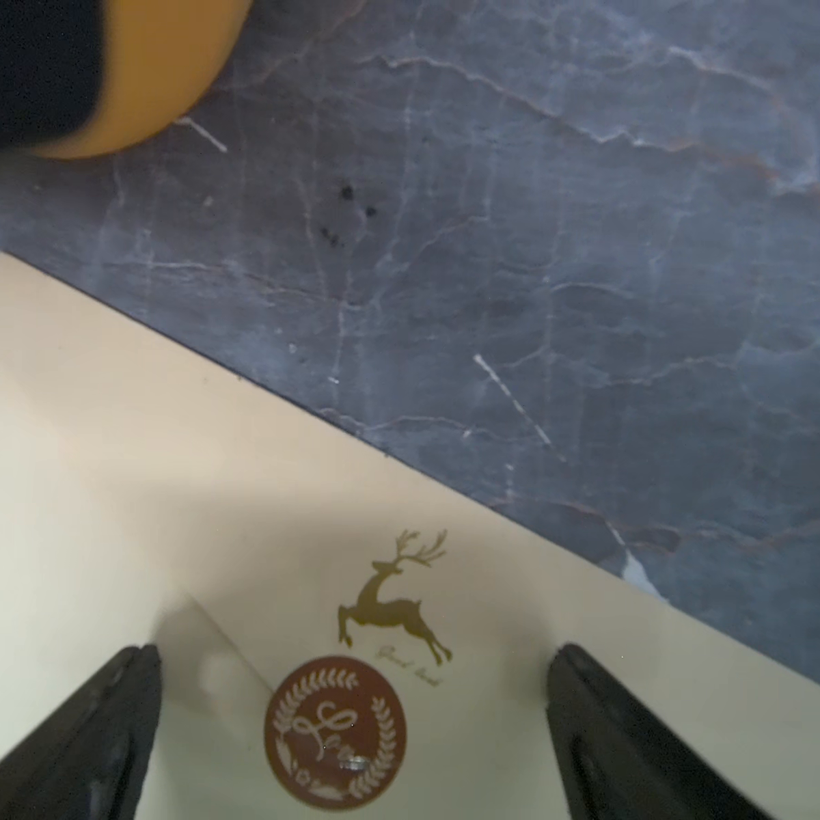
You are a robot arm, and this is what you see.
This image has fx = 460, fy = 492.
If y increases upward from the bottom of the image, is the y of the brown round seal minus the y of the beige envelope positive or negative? Negative.
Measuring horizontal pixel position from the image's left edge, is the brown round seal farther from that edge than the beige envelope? Yes.
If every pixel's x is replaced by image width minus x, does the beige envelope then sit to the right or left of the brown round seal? Right.
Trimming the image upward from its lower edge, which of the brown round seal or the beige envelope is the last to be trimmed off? The beige envelope.
